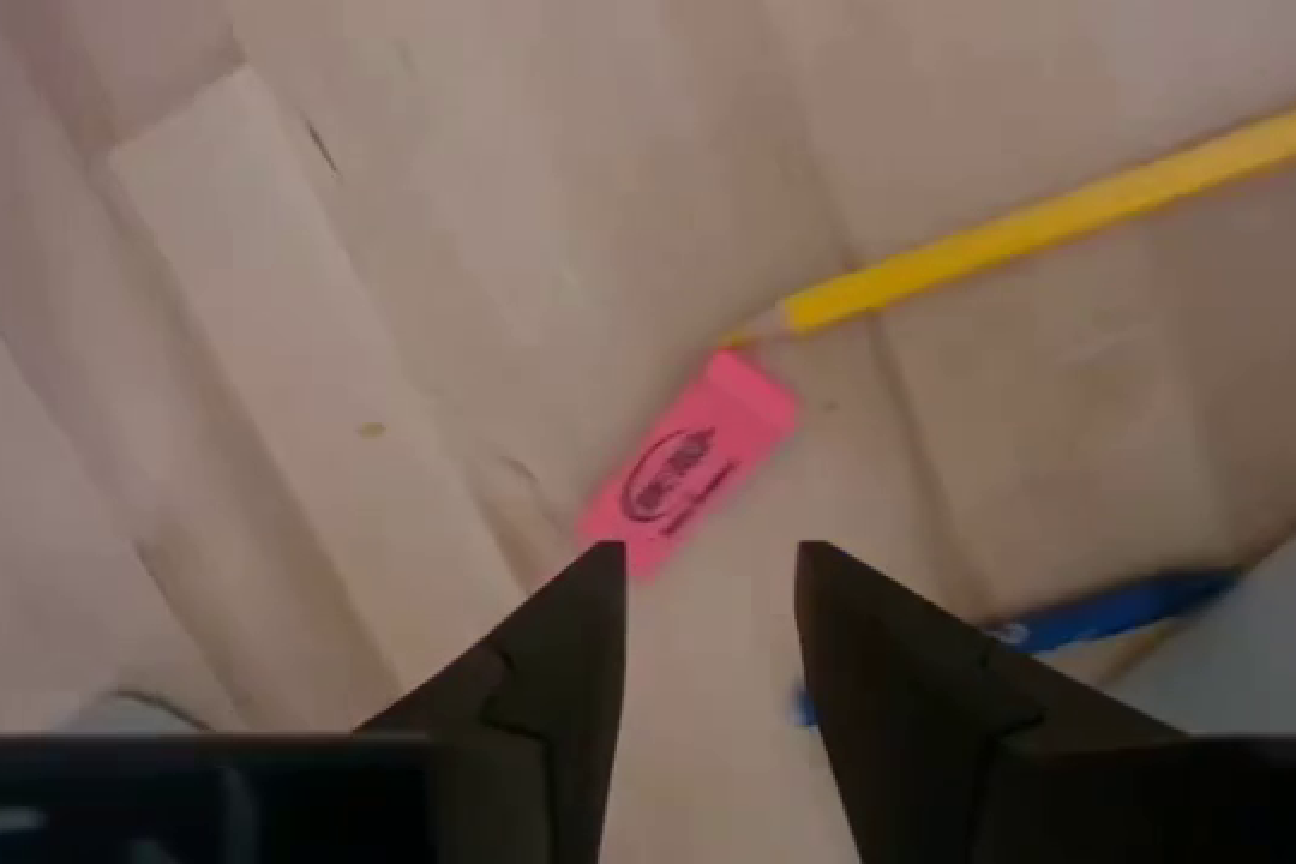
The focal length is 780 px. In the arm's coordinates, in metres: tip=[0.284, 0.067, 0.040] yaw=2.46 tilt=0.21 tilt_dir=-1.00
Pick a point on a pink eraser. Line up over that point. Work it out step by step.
Pink eraser: pixel (685, 471)
Going straight down, the gripper lands at: (753, 469)
Gap right in the image ≈ -0.014 m
Gap up in the image ≈ -0.001 m
Image right, in the arm's axes = (cos(yaw), sin(yaw)) = (cos(2.46), sin(2.46)) = (-0.777, 0.630)
Image up, in the arm's axes = (-sin(yaw), cos(yaw)) = (-0.630, -0.777)
Move = gap right * image right + gap up * image up = -0.014 * (-0.777, 0.630) + (-0.001) * (-0.630, -0.777) = (0.012, -0.008) m
Goal = tip + move = (0.284, 0.067) + (0.012, -0.008) = (0.296, 0.059) m
Length of the move = sqrt(0.012^2 + (-0.008)^2) = 0.014 m
Already lined up (within 0.02 m)? 0.014 < 0.02, so yes
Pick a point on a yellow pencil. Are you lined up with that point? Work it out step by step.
Yellow pencil: pixel (1112, 202)
Going straight down, the gripper lands at: (753, 469)
Gap right in the image ≈ 0.057 m
Gap up in the image ≈ 0.050 m
Image right, in the arm's axes = (cos(yaw), sin(yaw)) = (cos(2.46), sin(2.46)) = (-0.777, 0.630)
Image up, in the arm's axes = (-sin(yaw), cos(yaw)) = (-0.630, -0.777)
Move = gap right * image right + gap up * image up = 0.057 * (-0.777, 0.630) + 0.050 * (-0.630, -0.777) = (-0.076, -0.003) m
Goal = tip + move = (0.284, 0.067) + (-0.076, -0.003) = (0.208, 0.064) m
Length of the move = sqrt((-0.076)^2 + (-0.003)^2) = 0.076 m
Lined up (within 0.02 m)? 0.076 >= 0.02, so no
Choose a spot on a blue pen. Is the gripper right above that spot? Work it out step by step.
Blue pen: pixel (1100, 610)
Going straight down, the gripper lands at: (753, 469)
Gap right in the image ≈ 0.067 m
Gap up in the image ≈ -0.025 m
Image right, in the arm's axes = (cos(yaw), sin(yaw)) = (cos(2.46), sin(2.46)) = (-0.777, 0.630)
Image up, in the arm's axes = (-sin(yaw), cos(yaw)) = (-0.630, -0.777)
Move = gap right * image right + gap up * image up = 0.067 * (-0.777, 0.630) + (-0.025) * (-0.630, -0.777) = (-0.036, 0.062) m
Goal = tip + move = (0.284, 0.067) + (-0.036, 0.062) = (0.248, 0.129) m
Length of the move = sqrt((-0.036)^2 + 0.062^2) = 0.072 m
Lined up (within 0.02 m)? 0.072 >= 0.02, so no
